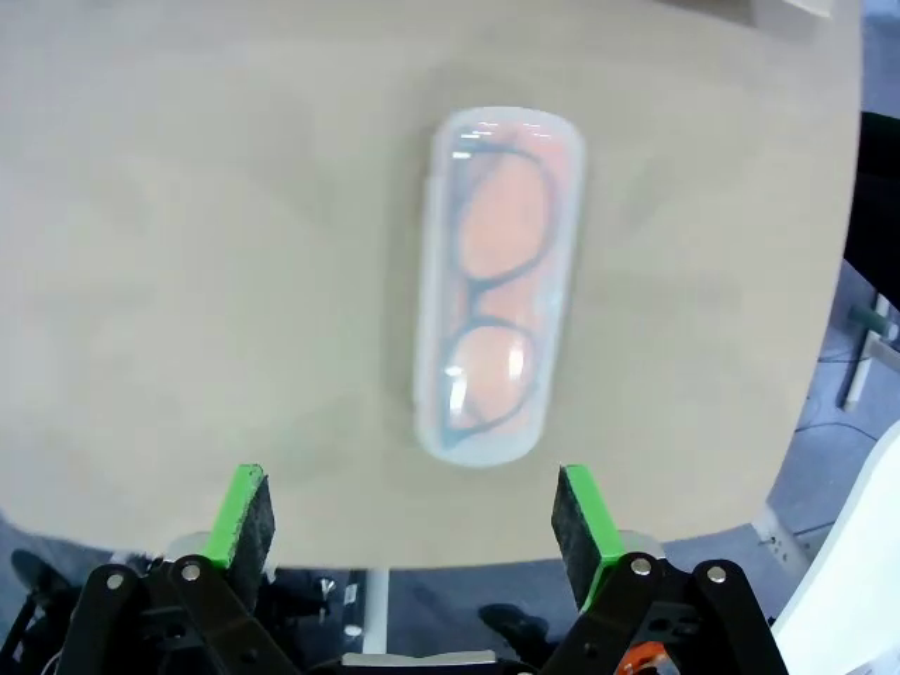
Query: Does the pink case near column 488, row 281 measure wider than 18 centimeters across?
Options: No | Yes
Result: No
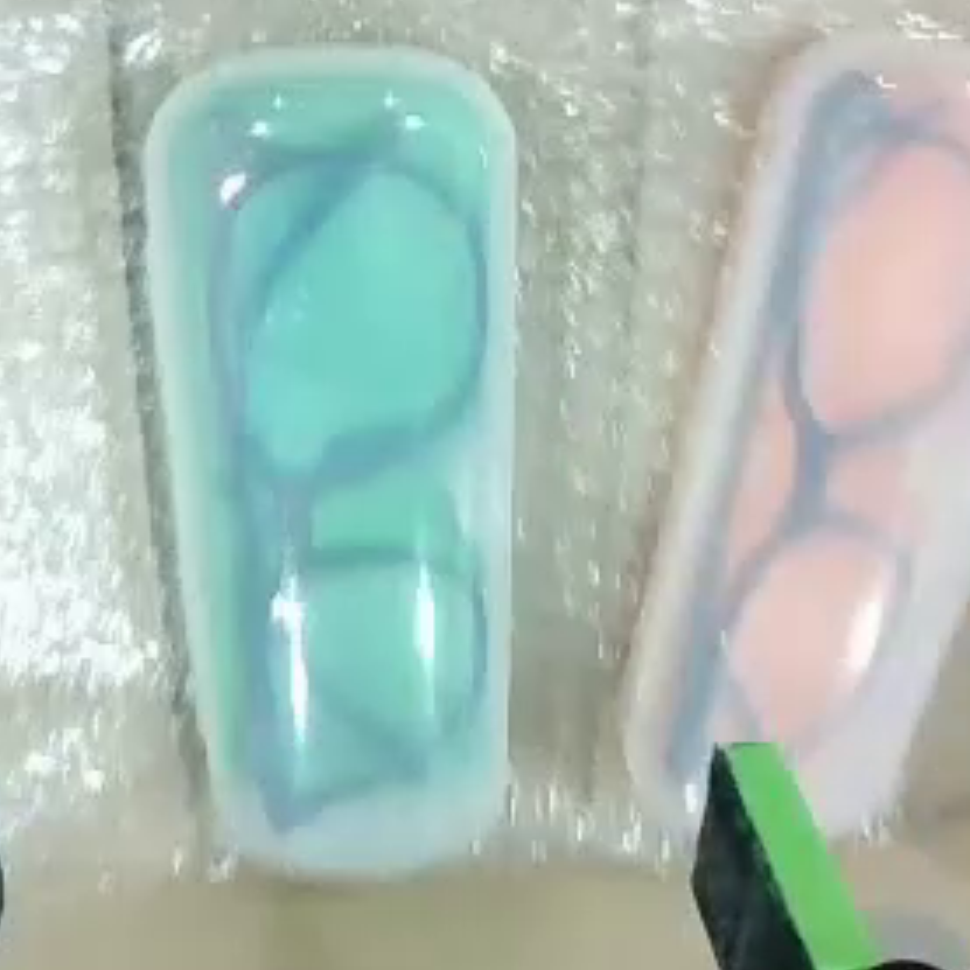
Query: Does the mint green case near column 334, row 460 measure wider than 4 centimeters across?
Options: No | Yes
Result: Yes
